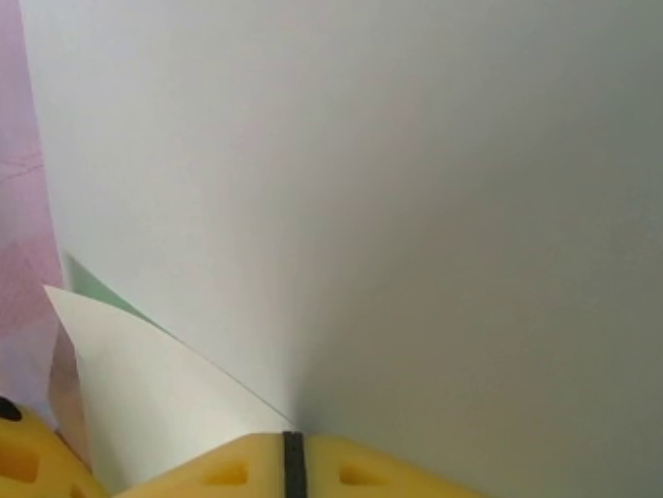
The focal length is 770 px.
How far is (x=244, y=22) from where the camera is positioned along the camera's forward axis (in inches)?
2.88

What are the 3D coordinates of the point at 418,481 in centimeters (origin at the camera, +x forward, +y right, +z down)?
(7.9, 0.9, 2.3)

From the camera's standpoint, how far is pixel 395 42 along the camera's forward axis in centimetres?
6.2

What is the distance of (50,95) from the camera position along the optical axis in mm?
108

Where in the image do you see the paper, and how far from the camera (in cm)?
[493,65], 5.6 cm

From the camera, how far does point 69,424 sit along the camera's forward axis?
158 mm

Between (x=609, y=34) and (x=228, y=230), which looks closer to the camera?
(x=609, y=34)

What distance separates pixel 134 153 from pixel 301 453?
0.140 feet

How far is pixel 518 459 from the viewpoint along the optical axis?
0.07 metres

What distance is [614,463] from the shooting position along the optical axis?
6.4cm

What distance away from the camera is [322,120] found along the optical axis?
7.1cm

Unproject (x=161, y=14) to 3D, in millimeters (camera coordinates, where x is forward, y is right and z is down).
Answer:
(82, -19, -26)

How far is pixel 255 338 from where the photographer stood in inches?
3.74

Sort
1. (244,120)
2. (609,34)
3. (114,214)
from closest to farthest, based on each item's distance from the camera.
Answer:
(609,34) → (244,120) → (114,214)

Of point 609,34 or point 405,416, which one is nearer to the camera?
point 609,34

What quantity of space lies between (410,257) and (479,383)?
0.042 feet

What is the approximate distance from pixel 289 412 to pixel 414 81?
49mm
